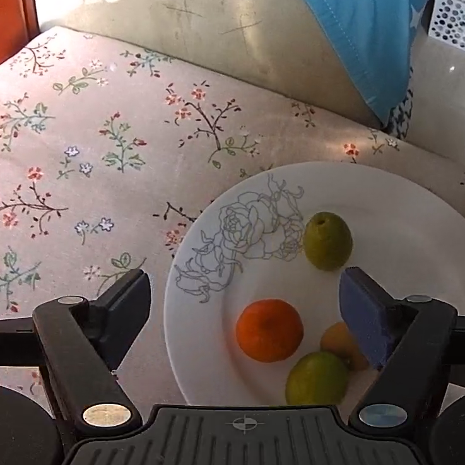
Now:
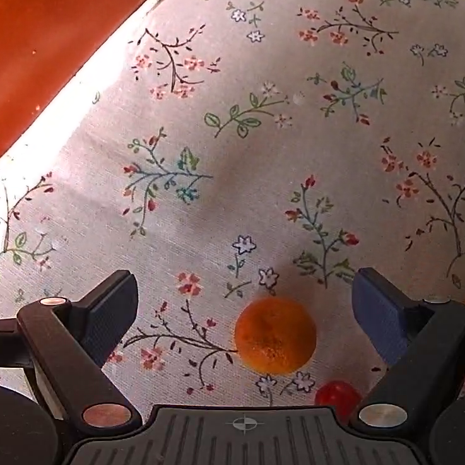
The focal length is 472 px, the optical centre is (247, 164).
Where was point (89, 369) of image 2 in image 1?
on the gripper
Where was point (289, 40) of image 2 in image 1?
out of view
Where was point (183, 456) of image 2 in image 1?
on the gripper
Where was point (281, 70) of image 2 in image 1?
out of view
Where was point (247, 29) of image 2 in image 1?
out of view
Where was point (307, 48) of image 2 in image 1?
out of view
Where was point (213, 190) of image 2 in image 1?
out of view
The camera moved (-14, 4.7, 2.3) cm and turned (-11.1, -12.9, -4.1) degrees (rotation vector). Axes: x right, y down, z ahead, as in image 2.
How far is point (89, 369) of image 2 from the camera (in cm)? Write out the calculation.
Match in image 1: it moves with the camera, so can't triangulate
Depth ≈ 7.2 cm
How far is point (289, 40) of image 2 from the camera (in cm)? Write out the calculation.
Match in image 1: out of view, so can't triangulate
Depth ≈ 27.2 cm
